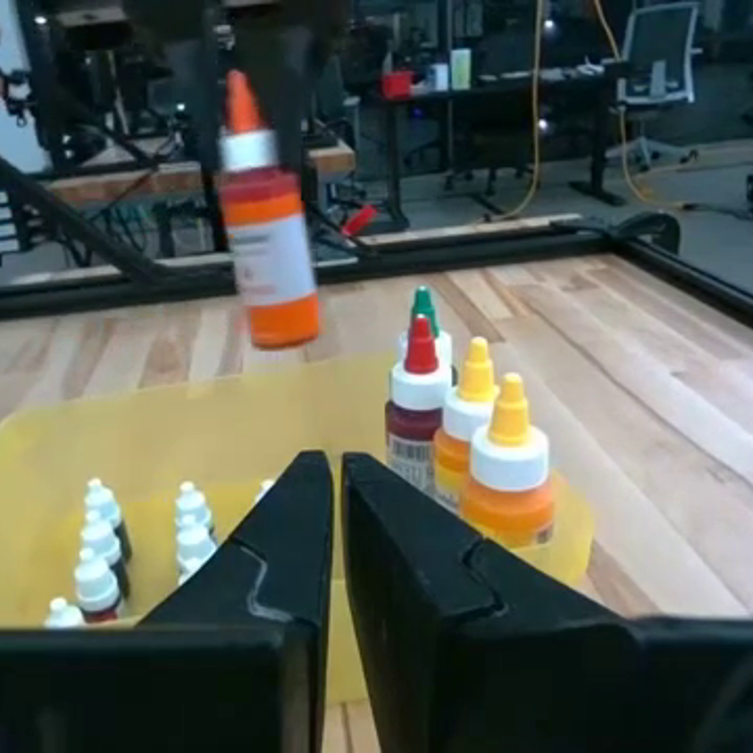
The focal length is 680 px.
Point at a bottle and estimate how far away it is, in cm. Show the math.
Position in the image: (258, 189)
Endpoints: (236, 71), (289, 346)
Span in the image = √((289 − 236)² + (346 − 71)²) = 280 px
Real span ≈ 12.0 cm
Distance = focal length × real span / span in the image = 680 × 12.0 / 280 = 29.1 cm
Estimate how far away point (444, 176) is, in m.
4.56
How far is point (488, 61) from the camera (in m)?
4.03
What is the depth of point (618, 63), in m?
4.21
